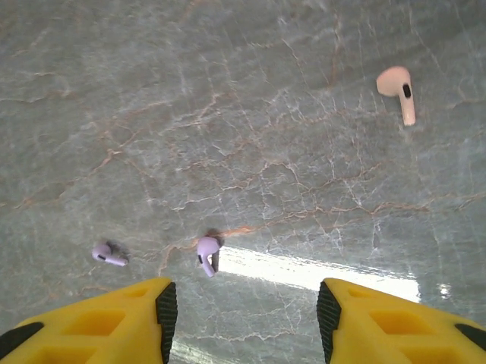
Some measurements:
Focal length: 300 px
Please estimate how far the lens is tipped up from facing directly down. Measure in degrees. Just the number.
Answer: 23
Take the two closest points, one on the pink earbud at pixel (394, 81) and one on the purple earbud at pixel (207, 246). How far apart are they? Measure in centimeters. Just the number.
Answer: 14.4
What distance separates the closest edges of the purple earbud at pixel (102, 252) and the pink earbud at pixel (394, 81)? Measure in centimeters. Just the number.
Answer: 23.4
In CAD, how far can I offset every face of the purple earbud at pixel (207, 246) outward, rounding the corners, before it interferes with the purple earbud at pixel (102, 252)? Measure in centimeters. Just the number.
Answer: 8.1
